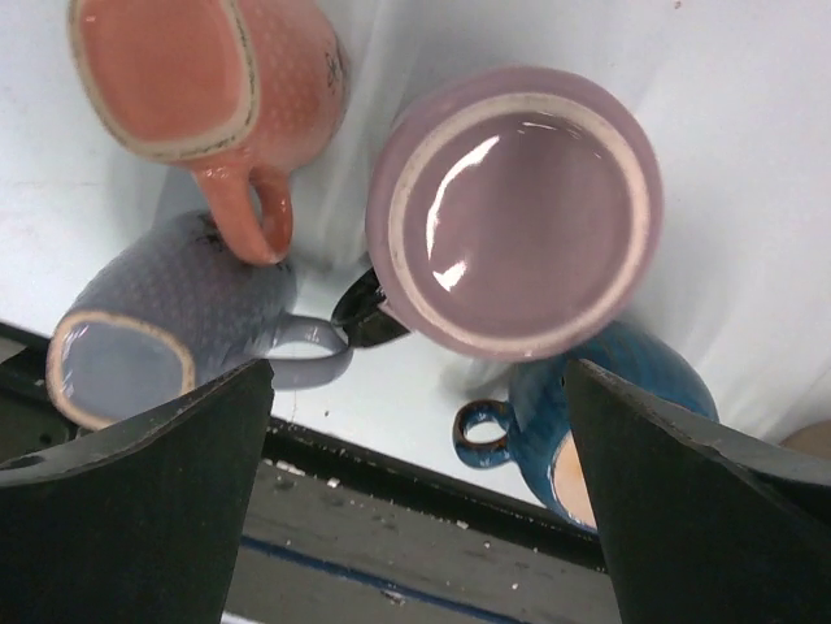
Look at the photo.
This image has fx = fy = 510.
**Question:** If the salmon mug seen at x=195, y=78 stays put and the lilac mug seen at x=513, y=208 is nudged sideways toward it, is the lilac mug seen at x=513, y=208 nudged right or left?
**Answer:** Left.

**Question:** To set a cup at the far left of the pair in the image, next to which object should it go, the lilac mug seen at x=513, y=208 or the salmon mug seen at x=195, y=78?
**Answer:** The salmon mug.

